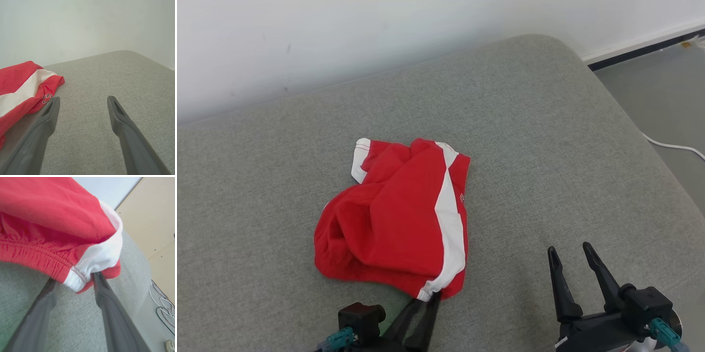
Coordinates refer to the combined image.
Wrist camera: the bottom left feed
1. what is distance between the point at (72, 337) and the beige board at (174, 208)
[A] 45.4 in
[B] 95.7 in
A
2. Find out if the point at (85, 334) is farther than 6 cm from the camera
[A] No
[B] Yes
B
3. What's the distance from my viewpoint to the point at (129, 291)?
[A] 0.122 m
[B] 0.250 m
B
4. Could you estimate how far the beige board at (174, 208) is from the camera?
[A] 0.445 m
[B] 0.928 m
B
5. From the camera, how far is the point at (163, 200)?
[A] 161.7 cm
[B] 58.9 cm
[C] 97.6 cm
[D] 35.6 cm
C
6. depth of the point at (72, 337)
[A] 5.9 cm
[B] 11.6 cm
B
